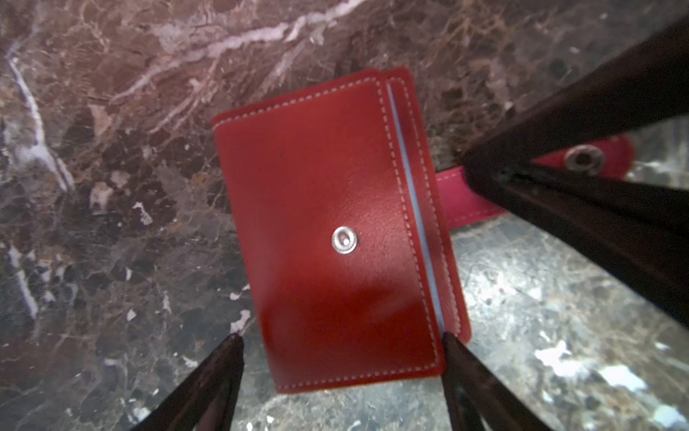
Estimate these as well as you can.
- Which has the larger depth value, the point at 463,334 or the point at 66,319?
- The point at 66,319.
